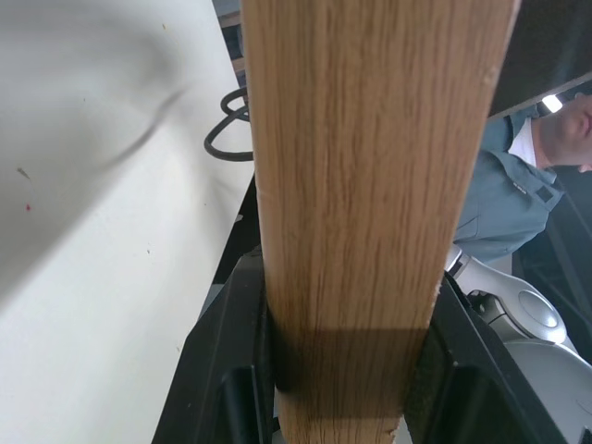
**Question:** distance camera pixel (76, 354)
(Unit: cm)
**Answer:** 16.3 cm

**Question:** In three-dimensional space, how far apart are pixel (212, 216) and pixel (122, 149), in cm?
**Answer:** 11.8 cm

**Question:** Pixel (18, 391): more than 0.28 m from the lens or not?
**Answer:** no

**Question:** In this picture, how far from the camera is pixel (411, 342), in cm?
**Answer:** 6.5 cm

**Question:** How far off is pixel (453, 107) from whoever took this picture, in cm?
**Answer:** 4.8 cm

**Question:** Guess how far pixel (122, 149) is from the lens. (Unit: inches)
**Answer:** 8.6 in

